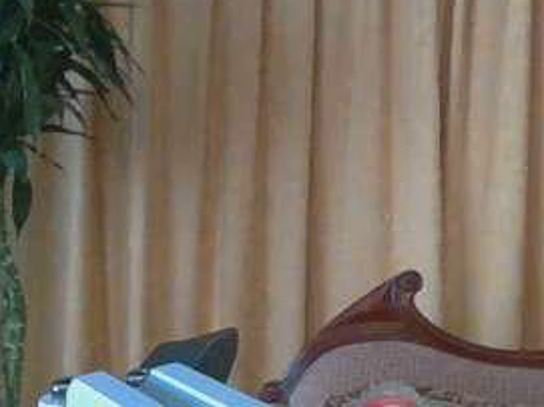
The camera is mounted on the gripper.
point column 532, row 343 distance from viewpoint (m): 2.298
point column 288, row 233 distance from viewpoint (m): 2.433
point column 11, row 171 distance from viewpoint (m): 2.052
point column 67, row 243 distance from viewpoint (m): 2.528
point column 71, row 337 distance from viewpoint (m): 2.505
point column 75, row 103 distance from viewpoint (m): 2.536
